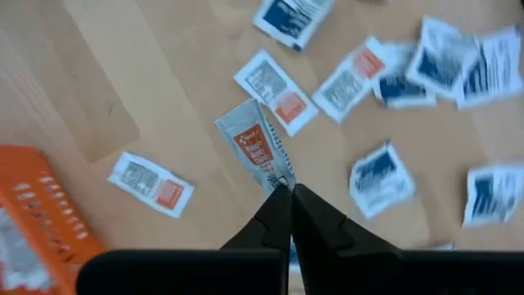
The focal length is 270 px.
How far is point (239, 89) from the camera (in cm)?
20.1
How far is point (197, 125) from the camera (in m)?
0.20
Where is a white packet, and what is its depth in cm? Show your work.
Location: (263, 78)
Edges: (248, 63), (306, 123)
Size in pixels = √((306 - 248)² + (123 - 63)²) = 83 px
Actual size ≈ 6.3 cm
Distance = focal length · actual size / size in pixels = 270 · 6.3 / 83 = 20.5 cm
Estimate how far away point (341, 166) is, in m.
0.21
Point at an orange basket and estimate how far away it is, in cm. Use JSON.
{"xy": [35, 201], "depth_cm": 17.5}
